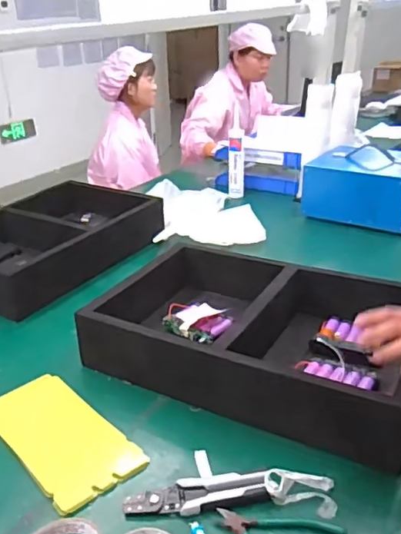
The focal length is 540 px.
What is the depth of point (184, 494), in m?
0.695
